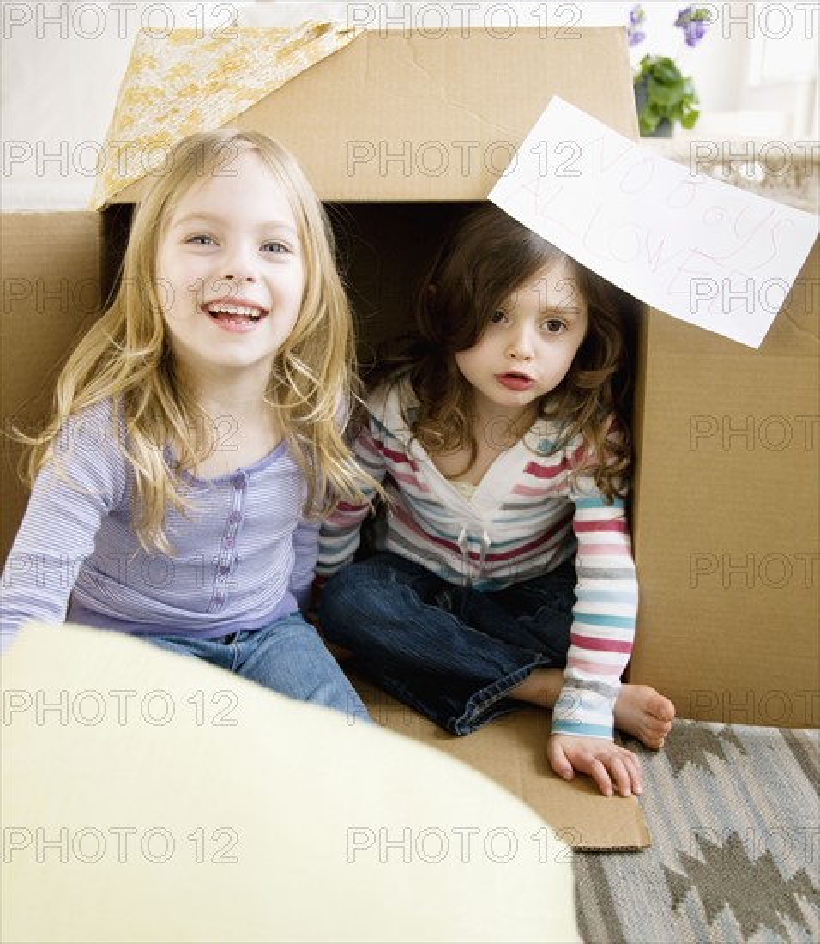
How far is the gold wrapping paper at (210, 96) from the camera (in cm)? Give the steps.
Edges: (94, 206), (358, 28)
Physical size: about 25.1 cm
Size in the image = sqrt((358 - 94)^2 + (206 - 28)^2) = 318 px
Focal length: about 1110 px
Depth = focal length * physical size / size in the image = 1110 * 25.1 / 318 = 87.6 cm
